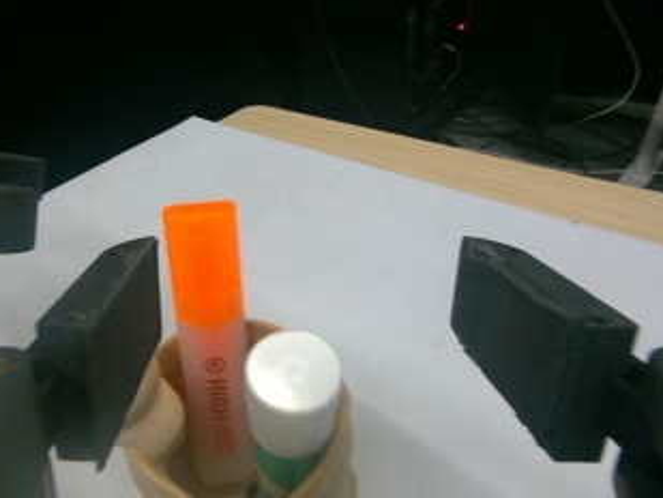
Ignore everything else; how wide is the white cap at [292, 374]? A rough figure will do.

That'd be about 1 in.

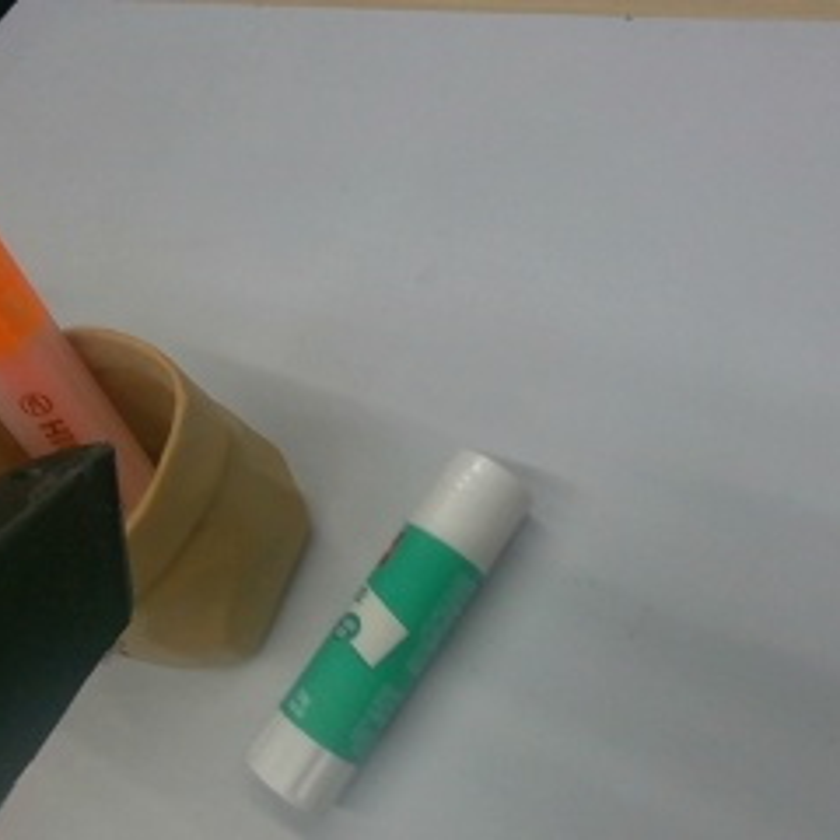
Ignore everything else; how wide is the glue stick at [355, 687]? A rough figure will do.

That'd be about 1 in.

